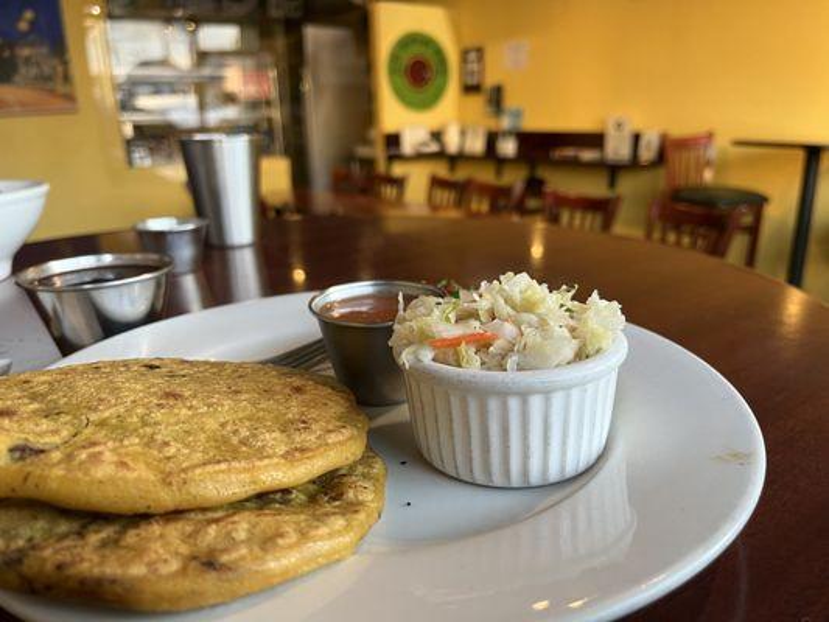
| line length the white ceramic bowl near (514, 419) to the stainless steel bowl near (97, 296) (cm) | 20.7 |
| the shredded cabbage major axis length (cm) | 8.8 |
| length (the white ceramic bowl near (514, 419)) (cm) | 7.3 |
